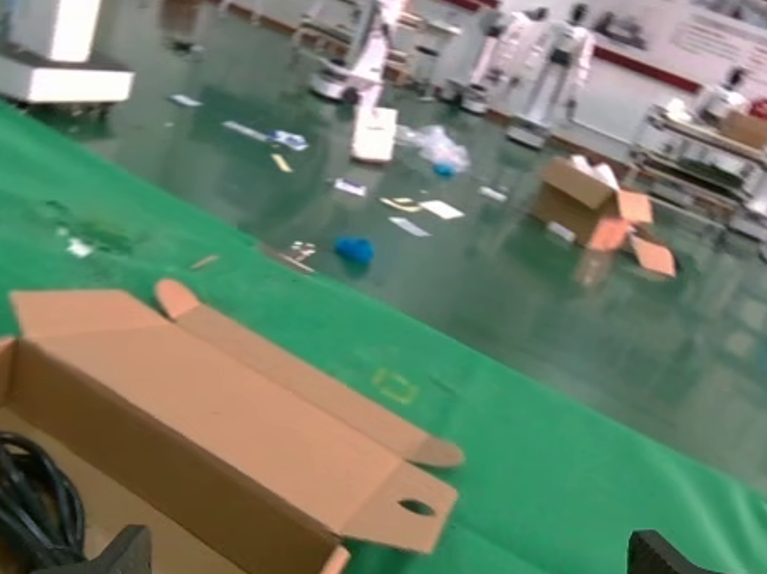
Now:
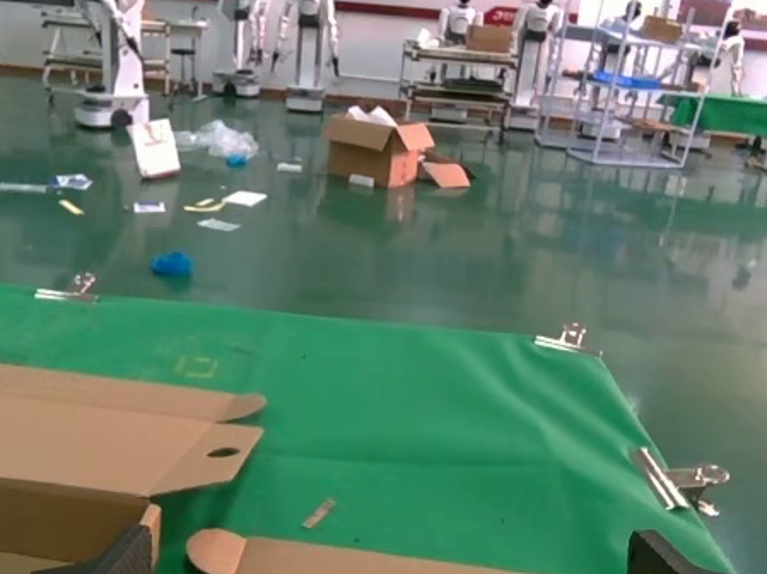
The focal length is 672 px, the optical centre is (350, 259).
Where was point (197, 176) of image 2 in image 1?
[399, 172]
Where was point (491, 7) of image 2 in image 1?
[759, 98]
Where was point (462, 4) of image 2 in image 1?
[728, 85]
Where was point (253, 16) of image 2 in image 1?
[506, 36]
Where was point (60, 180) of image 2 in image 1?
[279, 135]
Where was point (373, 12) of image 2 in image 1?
[628, 67]
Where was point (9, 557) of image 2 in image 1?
[174, 527]
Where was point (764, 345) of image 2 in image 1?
out of view
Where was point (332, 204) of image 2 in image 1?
[521, 243]
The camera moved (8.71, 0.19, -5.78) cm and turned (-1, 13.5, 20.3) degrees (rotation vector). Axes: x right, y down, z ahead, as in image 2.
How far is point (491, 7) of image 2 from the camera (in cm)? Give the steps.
In image 1: (759, 98)
Lens distortion: small
With the camera's turn undone = (759, 98) rotated by (1, -13.5, -20.3) degrees = (498, 7)
Shift in x = 498 - 491 = 7 px, too small to triangulate
Depth: about 635.3 cm
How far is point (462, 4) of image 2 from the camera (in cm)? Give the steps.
In image 1: (728, 85)
Lens distortion: small
With the camera's turn undone = (728, 85) rotated by (1, -13.5, -20.3) degrees = (469, 3)
Shift in x = 469 - 462 = 7 px, too small to triangulate
Depth: about 634.1 cm
